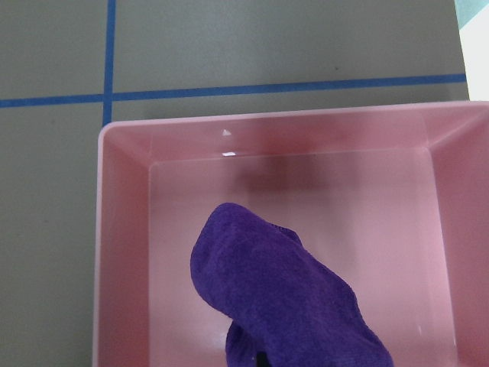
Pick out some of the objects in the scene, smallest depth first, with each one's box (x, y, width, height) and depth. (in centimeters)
purple cloth: [190, 203, 203, 164]; 18.3 cm
pink plastic bin: [93, 102, 396, 265]; 37.2 cm

